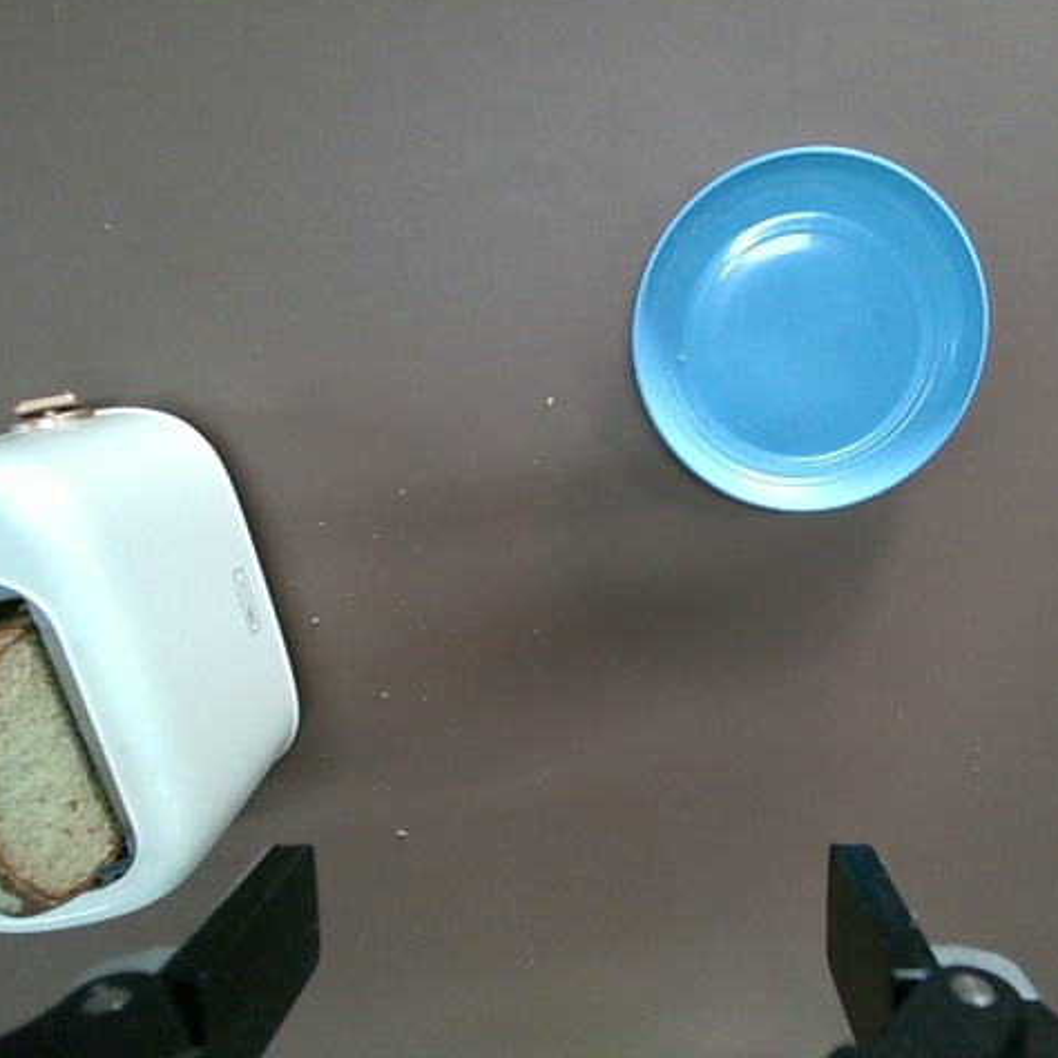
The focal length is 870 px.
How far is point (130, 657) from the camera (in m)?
0.375
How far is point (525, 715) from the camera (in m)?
0.558
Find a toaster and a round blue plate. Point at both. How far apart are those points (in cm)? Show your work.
Toaster: pixel (99, 521), depth ≈ 37.3 cm
Round blue plate: pixel (813, 311), depth ≈ 49.2 cm
Gap across the image ≈ 35.6 cm
Depth gap = 49.2 - 37.3 = 11.9 cm
Distance = √(gap across the image² + depth gap²) = √(35.6² + 11.9²) = 37.5 cm
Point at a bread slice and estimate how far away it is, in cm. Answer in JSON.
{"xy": [10, 802], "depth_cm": 33.0}
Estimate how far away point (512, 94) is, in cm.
46.1
